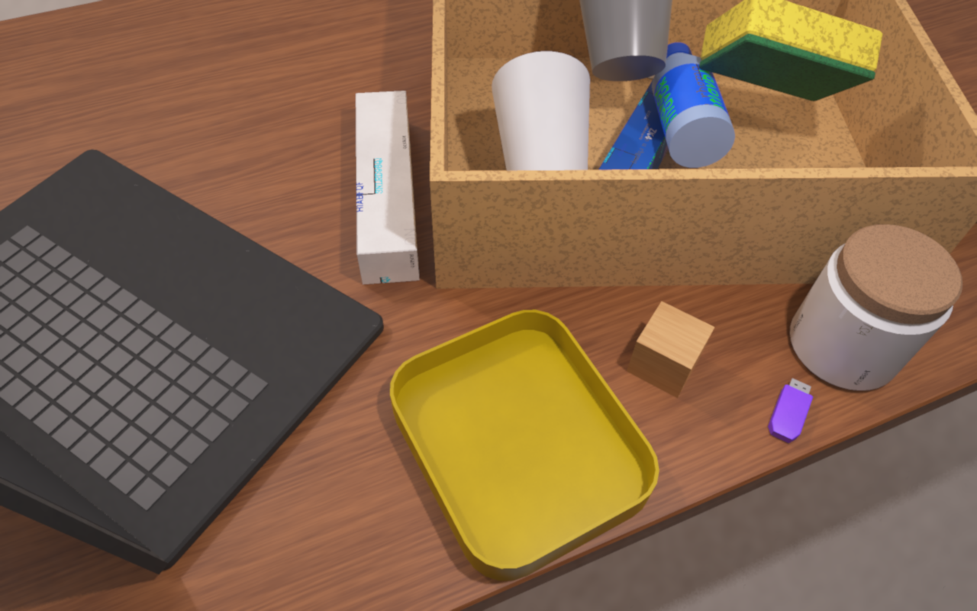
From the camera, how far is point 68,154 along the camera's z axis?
2.220 ft

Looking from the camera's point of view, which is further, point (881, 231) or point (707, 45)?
point (707, 45)

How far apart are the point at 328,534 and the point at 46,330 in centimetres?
26.7

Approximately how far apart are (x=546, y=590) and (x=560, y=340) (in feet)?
2.23

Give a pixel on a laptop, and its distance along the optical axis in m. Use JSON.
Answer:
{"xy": [150, 359], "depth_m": 0.540}

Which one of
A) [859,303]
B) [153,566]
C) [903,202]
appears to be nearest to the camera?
[153,566]

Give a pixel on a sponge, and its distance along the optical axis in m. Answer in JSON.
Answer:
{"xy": [790, 49], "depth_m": 0.549}

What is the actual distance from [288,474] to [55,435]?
159 mm

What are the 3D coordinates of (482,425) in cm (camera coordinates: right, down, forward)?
(-0.5, 8.4, 52.6)

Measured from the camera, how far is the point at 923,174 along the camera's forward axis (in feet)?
1.68

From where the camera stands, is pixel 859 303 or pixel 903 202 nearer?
pixel 859 303

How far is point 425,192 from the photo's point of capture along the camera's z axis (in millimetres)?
659

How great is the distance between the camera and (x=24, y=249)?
59.7cm

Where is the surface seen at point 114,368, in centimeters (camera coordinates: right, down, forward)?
(-26.7, 4.5, 53.5)

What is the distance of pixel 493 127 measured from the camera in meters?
0.70

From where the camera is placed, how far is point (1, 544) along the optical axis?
18.66 inches

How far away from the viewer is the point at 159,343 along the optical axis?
0.55m

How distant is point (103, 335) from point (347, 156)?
0.26 m

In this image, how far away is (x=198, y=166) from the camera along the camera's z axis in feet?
2.20
